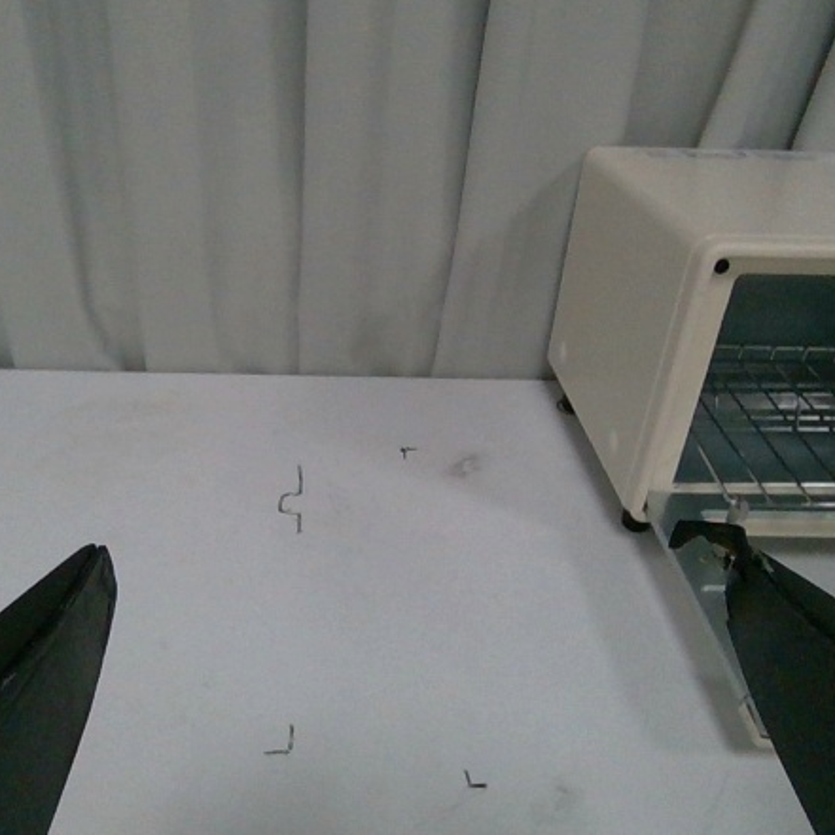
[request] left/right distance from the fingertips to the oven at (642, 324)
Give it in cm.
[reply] 16.6 cm to the right
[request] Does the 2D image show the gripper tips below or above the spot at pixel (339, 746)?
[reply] above
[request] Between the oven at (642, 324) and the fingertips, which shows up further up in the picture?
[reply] the oven at (642, 324)
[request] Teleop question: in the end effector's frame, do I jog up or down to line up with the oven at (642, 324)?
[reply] down
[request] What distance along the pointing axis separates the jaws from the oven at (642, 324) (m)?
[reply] ~0.312 m
